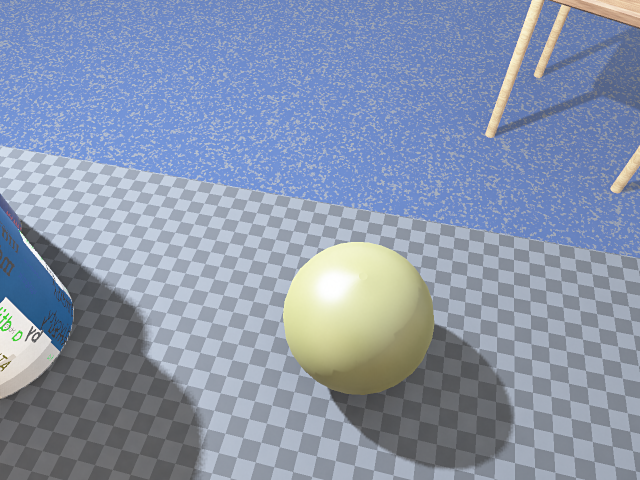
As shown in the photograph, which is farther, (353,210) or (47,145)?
(47,145)

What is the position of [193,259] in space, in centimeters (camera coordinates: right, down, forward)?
(-7.2, 1.1, 27.8)

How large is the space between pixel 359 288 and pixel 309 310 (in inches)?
0.86

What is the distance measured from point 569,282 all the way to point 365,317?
146 millimetres

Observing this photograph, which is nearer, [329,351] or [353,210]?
[329,351]

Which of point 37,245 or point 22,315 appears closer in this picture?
point 22,315

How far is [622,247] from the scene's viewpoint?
1.25 metres

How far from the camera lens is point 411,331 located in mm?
192

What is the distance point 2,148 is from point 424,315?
1.004 feet

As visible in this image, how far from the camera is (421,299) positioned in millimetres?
198

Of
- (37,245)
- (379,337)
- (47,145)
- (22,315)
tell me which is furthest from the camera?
(47,145)

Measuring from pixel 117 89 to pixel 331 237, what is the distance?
1.60m

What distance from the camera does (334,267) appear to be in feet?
0.65

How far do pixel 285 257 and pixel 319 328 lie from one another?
9.4cm

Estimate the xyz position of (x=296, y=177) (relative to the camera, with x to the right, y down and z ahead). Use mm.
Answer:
(-67, -178, 1394)

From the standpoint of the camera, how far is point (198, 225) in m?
0.29

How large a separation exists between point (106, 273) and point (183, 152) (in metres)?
1.25

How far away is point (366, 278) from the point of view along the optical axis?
0.628 ft

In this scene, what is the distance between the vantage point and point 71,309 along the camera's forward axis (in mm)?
251

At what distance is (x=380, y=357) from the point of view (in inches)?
7.40

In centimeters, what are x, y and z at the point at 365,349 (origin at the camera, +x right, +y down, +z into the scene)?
(1.7, 4.2, 18.7)

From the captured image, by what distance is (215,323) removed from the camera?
254 mm

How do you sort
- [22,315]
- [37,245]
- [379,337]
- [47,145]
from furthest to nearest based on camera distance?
[47,145], [37,245], [22,315], [379,337]
